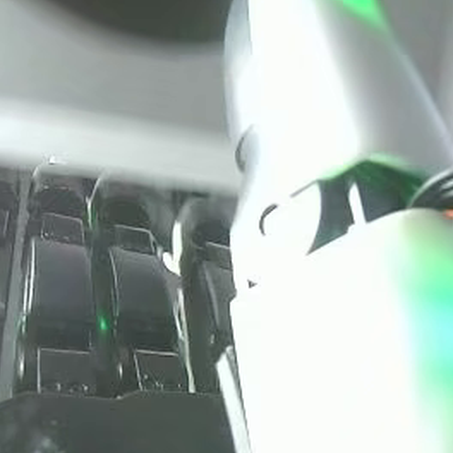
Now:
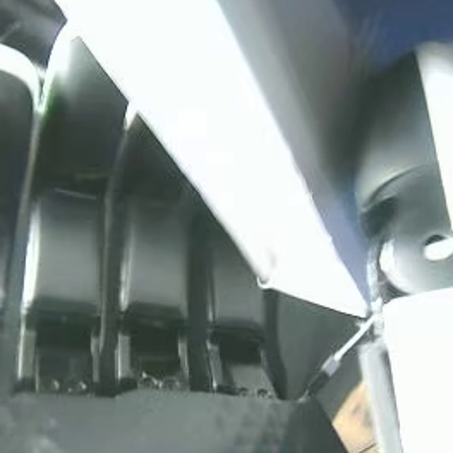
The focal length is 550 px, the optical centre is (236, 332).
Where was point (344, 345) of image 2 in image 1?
out of view
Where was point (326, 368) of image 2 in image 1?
out of view
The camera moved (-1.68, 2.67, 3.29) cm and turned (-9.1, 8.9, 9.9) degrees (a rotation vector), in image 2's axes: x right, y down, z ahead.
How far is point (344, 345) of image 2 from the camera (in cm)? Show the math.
In image 1: out of view, so can't triangulate
Depth ~ 59.4 cm
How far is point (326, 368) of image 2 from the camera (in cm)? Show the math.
In image 1: out of view, so can't triangulate
Depth ~ 59.3 cm
